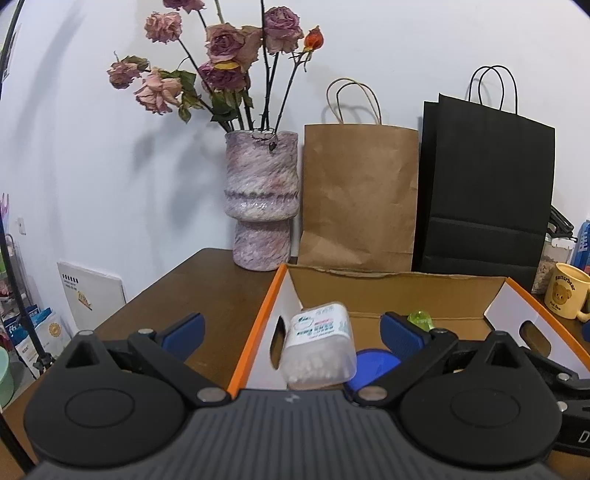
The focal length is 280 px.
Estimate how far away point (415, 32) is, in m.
0.383
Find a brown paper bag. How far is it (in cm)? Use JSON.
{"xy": [359, 170], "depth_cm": 45.0}
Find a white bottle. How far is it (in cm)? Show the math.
Pixel: (318, 357)
Edge pixels: (281, 354), (353, 339)
Span in pixels = √((353 - 281)² + (354 - 339)²) = 74 px
Actual span ≈ 6.5 cm
Distance = focal length · actual span / span in pixels = 280 · 6.5 / 74 = 24.6 cm
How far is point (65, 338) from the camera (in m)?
0.917
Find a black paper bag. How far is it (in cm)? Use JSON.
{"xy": [486, 165], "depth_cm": 35.2}
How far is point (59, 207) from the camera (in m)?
0.727
